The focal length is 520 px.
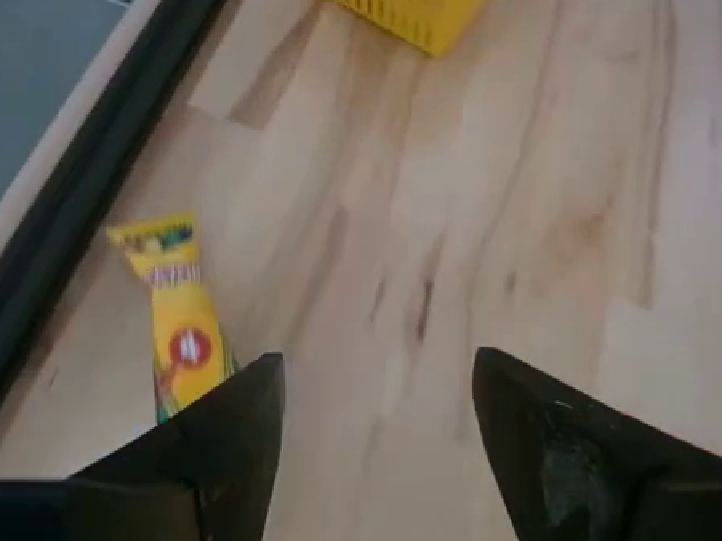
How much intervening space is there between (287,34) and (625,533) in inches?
10.82

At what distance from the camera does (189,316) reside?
188mm

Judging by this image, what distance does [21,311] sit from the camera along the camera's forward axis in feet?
0.638

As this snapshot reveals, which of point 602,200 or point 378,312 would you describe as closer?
point 378,312

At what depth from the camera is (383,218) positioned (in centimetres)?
24.4

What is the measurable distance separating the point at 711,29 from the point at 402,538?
0.335 metres

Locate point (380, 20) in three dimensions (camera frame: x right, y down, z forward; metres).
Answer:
(0.010, -0.132, 0.277)

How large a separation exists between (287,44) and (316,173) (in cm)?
8.0

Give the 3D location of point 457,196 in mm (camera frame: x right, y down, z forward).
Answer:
(46, -36, 253)

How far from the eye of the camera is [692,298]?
0.249 m

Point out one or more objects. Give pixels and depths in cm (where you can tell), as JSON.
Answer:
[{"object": "yellow bin", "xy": [407, 10]}, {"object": "packet", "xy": [178, 316], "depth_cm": 18.7}]

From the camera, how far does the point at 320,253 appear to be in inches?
9.17

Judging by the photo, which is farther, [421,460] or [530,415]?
[421,460]

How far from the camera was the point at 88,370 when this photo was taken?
201 mm

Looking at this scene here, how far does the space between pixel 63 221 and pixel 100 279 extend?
28 mm

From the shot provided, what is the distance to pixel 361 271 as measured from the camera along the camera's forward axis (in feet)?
0.762

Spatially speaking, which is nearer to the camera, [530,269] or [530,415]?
[530,415]

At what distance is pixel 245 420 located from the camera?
0.073 meters
